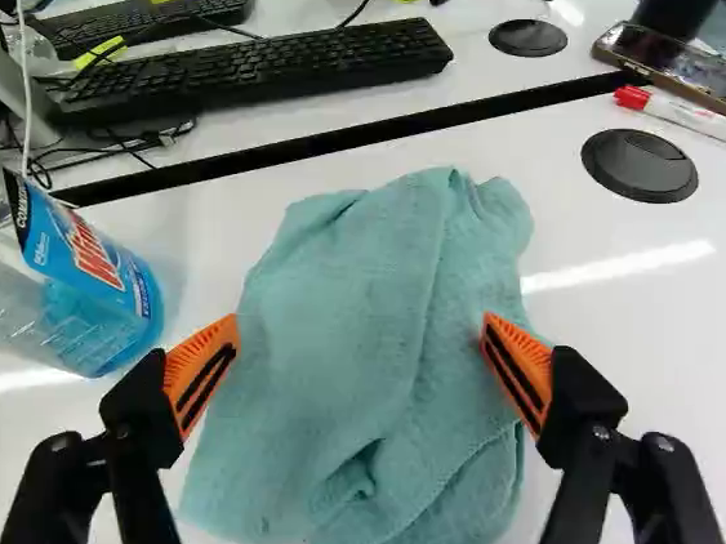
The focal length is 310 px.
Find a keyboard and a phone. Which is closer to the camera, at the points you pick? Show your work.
Keyboard: pixel (262, 72), depth ≈ 33.6 cm
Phone: pixel (680, 67), depth ≈ 30.2 cm
Depths: 30.2 < 33.6
Closer to the camera: phone
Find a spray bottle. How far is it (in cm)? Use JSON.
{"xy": [56, 273], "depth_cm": 14.9}
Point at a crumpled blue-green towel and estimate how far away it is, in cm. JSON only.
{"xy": [377, 333], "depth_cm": 17.9}
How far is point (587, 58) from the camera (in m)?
0.340
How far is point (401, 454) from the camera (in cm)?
14.6
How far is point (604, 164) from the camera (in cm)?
26.3
